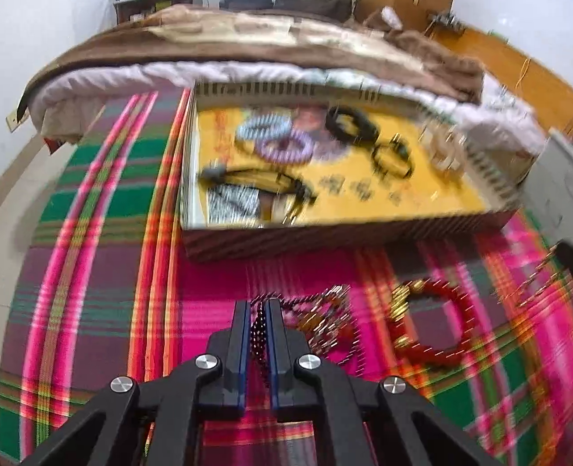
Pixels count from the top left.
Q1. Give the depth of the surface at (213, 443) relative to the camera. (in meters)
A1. 0.101 meters

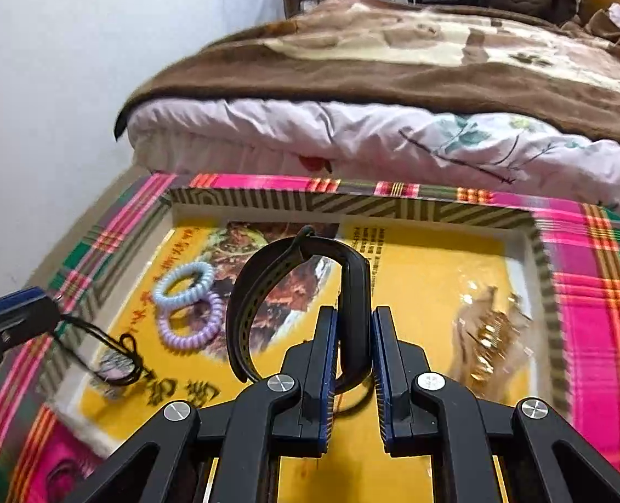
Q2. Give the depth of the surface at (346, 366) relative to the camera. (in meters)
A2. 0.109 meters

